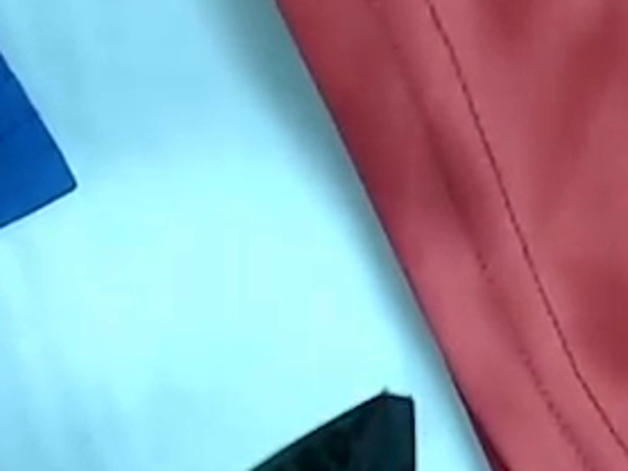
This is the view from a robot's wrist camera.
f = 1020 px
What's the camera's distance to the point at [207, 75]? 15.6 centimeters from the camera.
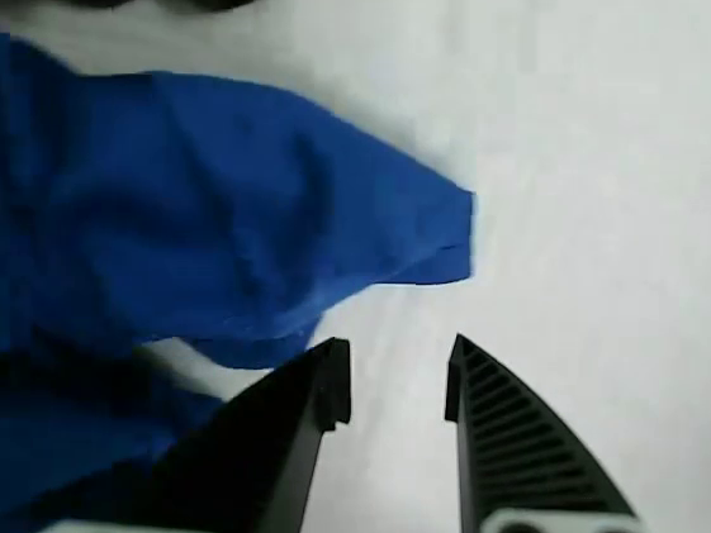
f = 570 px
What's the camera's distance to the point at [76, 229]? 12.7 centimeters from the camera.
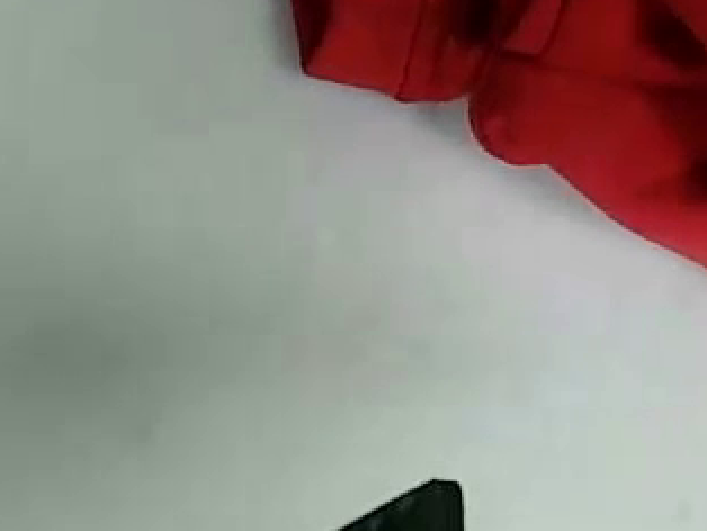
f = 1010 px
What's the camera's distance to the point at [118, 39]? 17.4 centimeters from the camera.
